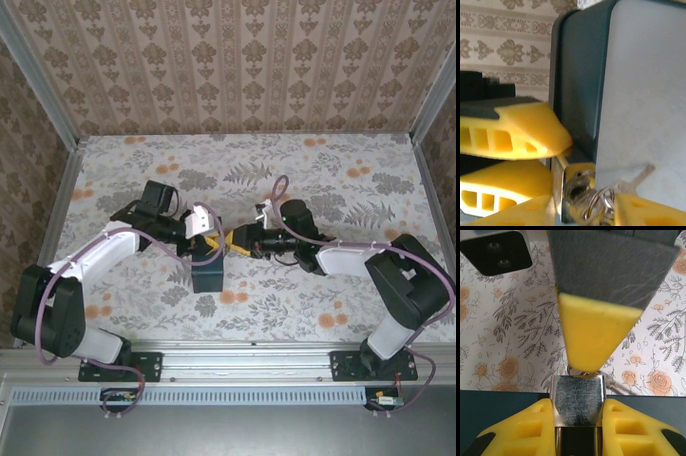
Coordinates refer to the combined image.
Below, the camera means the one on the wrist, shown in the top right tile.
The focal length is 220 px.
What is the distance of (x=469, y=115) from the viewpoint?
0.368 feet

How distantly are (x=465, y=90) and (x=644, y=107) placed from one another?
115mm

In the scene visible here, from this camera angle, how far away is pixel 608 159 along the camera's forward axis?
0.103 m

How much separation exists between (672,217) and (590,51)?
7.4 cm

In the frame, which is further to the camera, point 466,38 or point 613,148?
point 466,38

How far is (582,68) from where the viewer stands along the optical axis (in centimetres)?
10.8

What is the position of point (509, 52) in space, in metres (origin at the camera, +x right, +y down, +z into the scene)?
(-0.172, -0.165, 0.611)

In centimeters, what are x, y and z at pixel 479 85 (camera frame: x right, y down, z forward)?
(-6.5, -1.9, 15.6)

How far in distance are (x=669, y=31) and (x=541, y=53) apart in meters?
0.566

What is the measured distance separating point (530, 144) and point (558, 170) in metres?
0.019

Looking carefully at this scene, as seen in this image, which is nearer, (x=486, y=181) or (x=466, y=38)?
(x=486, y=181)

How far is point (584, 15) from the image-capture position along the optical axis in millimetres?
107

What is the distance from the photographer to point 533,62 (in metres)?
0.634

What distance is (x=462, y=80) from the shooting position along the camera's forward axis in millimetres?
147

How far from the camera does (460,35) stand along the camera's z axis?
569mm

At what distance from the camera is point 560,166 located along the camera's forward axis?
0.097m
